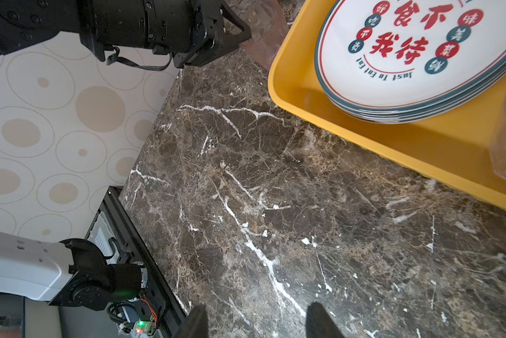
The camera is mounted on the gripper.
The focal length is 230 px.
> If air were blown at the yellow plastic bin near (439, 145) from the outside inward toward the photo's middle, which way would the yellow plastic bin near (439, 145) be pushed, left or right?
left
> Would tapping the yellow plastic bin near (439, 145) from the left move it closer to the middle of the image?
no
